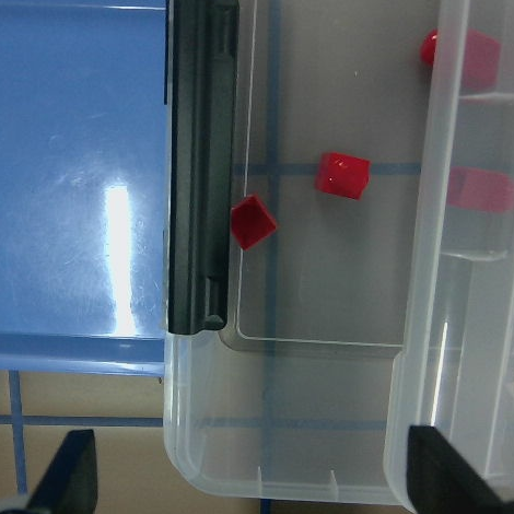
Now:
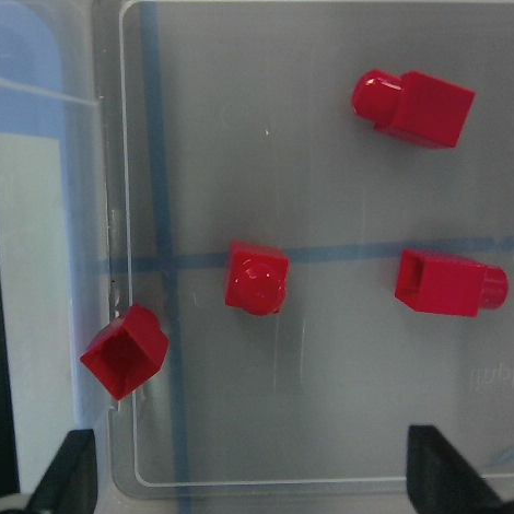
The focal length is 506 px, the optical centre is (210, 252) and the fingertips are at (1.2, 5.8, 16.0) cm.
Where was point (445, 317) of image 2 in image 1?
[478, 213]
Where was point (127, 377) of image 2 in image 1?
[249, 236]
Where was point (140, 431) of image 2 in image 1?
[243, 292]
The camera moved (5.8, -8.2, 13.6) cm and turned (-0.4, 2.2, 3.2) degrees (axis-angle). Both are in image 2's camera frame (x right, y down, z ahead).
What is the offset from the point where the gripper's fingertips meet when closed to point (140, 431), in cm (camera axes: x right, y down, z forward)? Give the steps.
Same point in image 1: (243, 292)
Lens distortion: small
Corrected for the turn = (243, 292) rotated by (0.4, -2.2, -3.2) degrees = (226, 287)
Shift in y = 287 - 431 = -144 px
Pixels from centre = 287 - 252 = 35 px
Depth = (focal length · move down - pixels from centre · move ahead) / shift = (506 · (-8.2) - 35 · 13.6) / (-144) = (-4149.2 - 476) / (-144) = -4625.2 / (-144) = 32.1 cm
Right of the camera = (x - centre x) · depth / focal length = (140 - 210) · 32.1 / 506 = -4.4 cm
Down from the camera = (y - centre y) · depth / focal length = (431 - 252) · 32.1 / 506 = 11.4 cm
From the fingertips = (right, down, depth) - fingertips = (-4.4, 11.4, 32.1) - (1.2, 5.8, 16.0) = (-5.6, 5.6, 16.1) cm
Between the fingers? no
